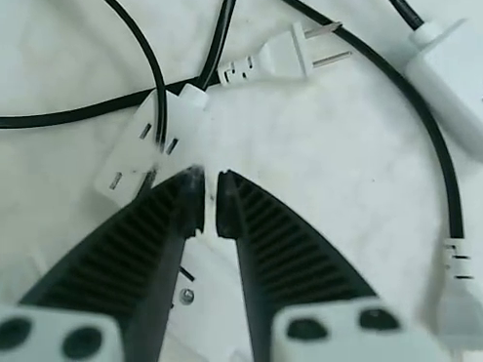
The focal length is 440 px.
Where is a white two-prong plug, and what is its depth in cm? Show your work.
Pixel: (282, 60)
Endpoints: (272, 38), (296, 80)
Apparent size = sqrt((296 - 272)**2 + (80 - 38)**2) = 48 px
Actual size ~ 1.9 cm
Distance = focal length * actual size / apparent size = 440 * 1.9 / 48 = 17.4 cm
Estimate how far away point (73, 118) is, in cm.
18.7
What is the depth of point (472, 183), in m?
0.167
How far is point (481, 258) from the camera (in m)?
0.163
